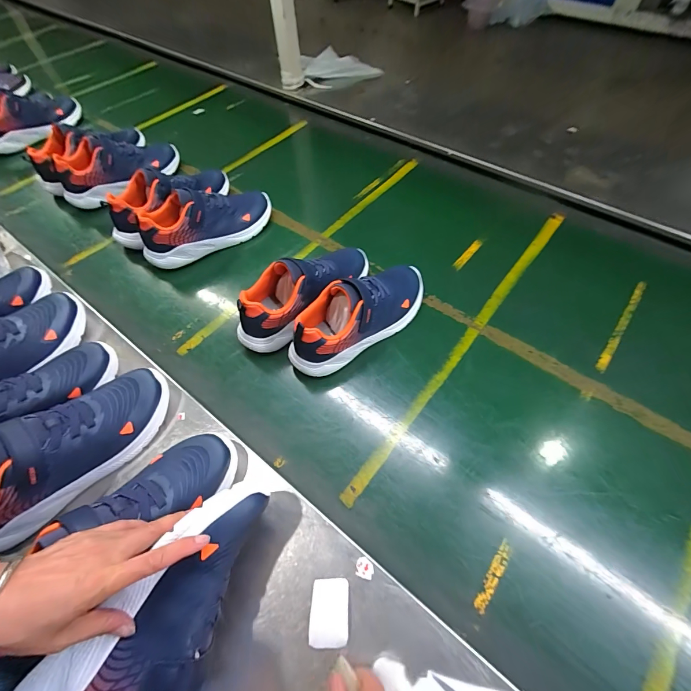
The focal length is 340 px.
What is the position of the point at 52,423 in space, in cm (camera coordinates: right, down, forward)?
(-32.7, 8.7, 38.3)

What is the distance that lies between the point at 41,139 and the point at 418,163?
3.099 ft

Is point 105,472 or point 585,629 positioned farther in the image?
point 105,472

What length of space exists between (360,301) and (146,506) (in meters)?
0.342

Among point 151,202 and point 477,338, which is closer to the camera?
point 477,338

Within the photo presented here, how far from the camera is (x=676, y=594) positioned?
0.375 metres

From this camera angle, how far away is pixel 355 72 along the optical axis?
0.976m

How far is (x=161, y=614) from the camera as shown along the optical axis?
11.65 inches

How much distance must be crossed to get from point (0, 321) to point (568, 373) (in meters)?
0.812

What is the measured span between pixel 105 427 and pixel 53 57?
76.90 inches

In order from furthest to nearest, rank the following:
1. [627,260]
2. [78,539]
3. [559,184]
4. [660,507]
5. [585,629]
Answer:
1. [559,184]
2. [627,260]
3. [660,507]
4. [585,629]
5. [78,539]

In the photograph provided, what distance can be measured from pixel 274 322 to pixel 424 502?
31.8cm

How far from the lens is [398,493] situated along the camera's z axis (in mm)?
442

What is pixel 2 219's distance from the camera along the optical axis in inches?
28.56

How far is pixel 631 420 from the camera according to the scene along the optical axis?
479 millimetres

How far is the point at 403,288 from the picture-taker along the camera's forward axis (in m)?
0.560

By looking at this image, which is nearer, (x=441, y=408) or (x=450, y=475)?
(x=450, y=475)

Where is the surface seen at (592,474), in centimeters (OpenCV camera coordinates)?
(32.0, 16.7, 44.5)

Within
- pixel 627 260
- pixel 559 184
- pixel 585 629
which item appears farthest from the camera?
pixel 559 184

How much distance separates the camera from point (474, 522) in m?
0.421

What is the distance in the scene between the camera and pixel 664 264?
1.976ft

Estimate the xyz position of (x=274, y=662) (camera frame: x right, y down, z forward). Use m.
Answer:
(-0.070, 0.309, 0.335)

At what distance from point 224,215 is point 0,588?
0.580 metres
